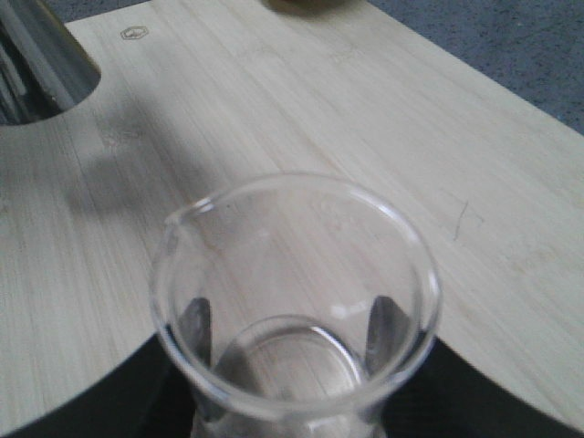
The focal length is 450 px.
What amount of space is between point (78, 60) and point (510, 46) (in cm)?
23.4

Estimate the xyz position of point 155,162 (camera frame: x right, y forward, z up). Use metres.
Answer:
(-0.061, 0.195, 0.020)

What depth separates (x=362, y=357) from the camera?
119mm

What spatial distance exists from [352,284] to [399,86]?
133 mm

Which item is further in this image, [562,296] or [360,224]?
[562,296]

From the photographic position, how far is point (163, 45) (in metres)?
0.263

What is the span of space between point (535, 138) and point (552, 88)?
0.223ft

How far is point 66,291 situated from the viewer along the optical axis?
0.153 meters

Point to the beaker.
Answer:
(292,275)

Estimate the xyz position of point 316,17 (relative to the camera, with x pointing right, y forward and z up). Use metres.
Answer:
(0.012, 0.267, 0.114)

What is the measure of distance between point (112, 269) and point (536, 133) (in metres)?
0.175

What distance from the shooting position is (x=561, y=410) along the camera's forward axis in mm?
115

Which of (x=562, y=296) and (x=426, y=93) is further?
(x=426, y=93)

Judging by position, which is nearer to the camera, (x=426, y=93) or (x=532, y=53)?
(x=426, y=93)

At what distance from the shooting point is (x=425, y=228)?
6.25 inches

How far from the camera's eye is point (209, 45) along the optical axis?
258mm

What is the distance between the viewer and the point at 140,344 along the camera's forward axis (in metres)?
0.138

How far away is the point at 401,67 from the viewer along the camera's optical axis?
22.8 centimetres
